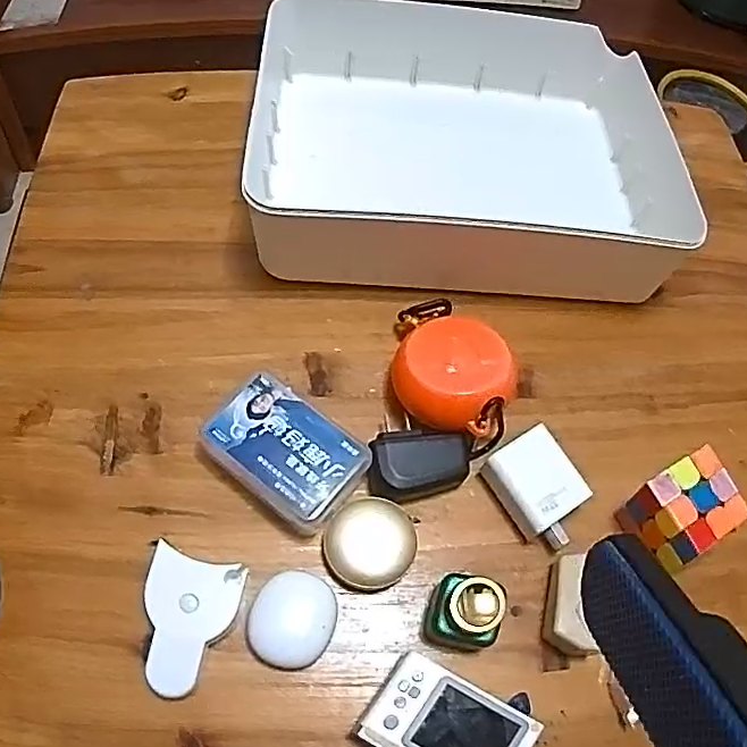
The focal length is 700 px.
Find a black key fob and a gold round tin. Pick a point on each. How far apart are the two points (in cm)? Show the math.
Black key fob: pixel (418, 466), depth ~ 39.0 cm
Gold round tin: pixel (370, 543), depth ~ 37.5 cm
Difference across the image ~ 5.0 cm
Depth difference = 39.0 - 37.5 = 1.5 cm
Total distance = sqrt(difference across the image**2 + depth difference**2) = sqrt(5.0**2 + 1.5**2) = 5.2 cm
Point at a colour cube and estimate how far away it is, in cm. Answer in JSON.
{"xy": [683, 504], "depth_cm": 33.9}
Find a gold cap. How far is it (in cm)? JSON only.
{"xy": [467, 610], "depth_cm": 32.7}
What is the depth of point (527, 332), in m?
0.459
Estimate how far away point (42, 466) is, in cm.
41.4
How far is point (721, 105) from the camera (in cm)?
112.3
